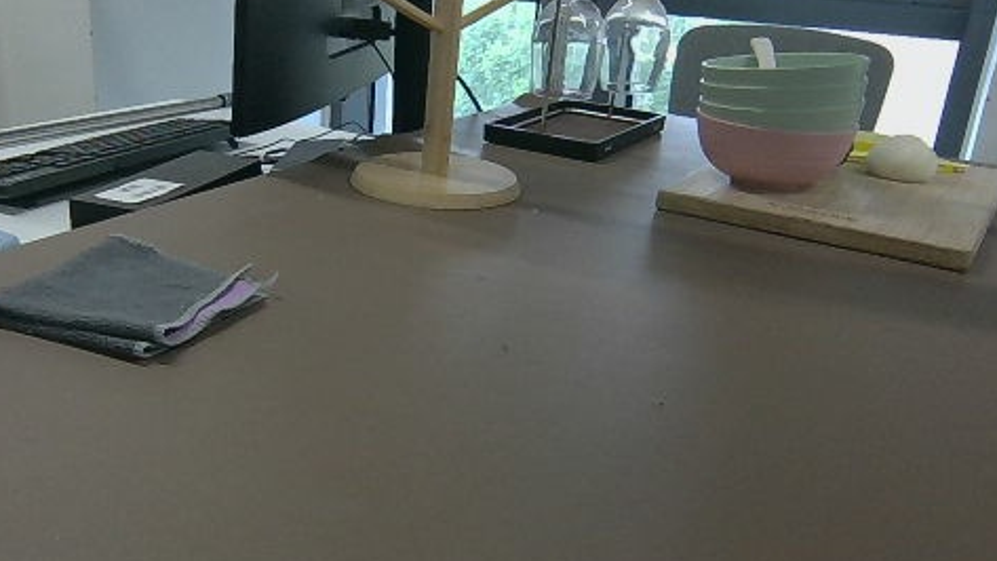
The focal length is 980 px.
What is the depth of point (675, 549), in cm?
38.2
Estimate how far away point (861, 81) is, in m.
0.793
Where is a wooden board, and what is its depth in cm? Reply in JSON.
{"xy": [934, 224], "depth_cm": 77.0}
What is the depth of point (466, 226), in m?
0.762
